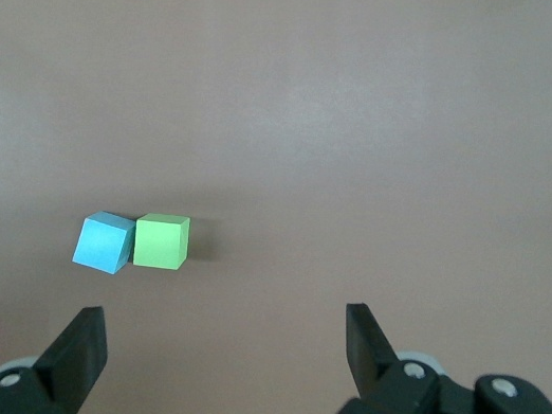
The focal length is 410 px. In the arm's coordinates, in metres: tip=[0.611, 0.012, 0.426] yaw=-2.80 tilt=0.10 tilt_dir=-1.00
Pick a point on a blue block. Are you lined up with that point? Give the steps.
Blue block: pixel (107, 234)
Going straight down, the gripper lands at: (251, 198)
Offset right in the picture: about -0.189 m
Offset up in the picture: about -0.040 m
Picture right, in the arm's axes = (cos(yaw), sin(yaw)) = (cos(-2.80), sin(-2.80)) = (-0.942, -0.335)
Picture up, in the arm's axes = (-sin(yaw), cos(yaw)) = (0.335, -0.942)
Move = offset right * picture right + offset up * picture up = -0.189 * (-0.942, -0.335) + (-0.040) * (0.335, -0.942) = (0.165, 0.101) m
Target = tip + move = (0.611, 0.012) + (0.165, 0.101) = (0.776, 0.113) m
Length of the move = sqrt(0.165^2 + 0.101^2) = 0.193 m
Lined up (within 0.02 m)? 0.193 >= 0.02, so no
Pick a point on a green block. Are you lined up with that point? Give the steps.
Green block: pixel (161, 238)
Going straight down, the gripper lands at: (251, 198)
Offset right in the picture: about -0.118 m
Offset up in the picture: about -0.045 m
Picture right, in the arm's axes = (cos(yaw), sin(yaw)) = (cos(-2.80), sin(-2.80)) = (-0.942, -0.335)
Picture up, in the arm's axes = (-sin(yaw), cos(yaw)) = (0.335, -0.942)
Move = offset right * picture right + offset up * picture up = -0.118 * (-0.942, -0.335) + (-0.045) * (0.335, -0.942) = (0.096, 0.082) m
Target = tip + move = (0.611, 0.012) + (0.096, 0.082) = (0.707, 0.094) m
Length of the move = sqrt(0.096^2 + 0.082^2) = 0.126 m
Lined up (within 0.02 m)? 0.126 >= 0.02, so no
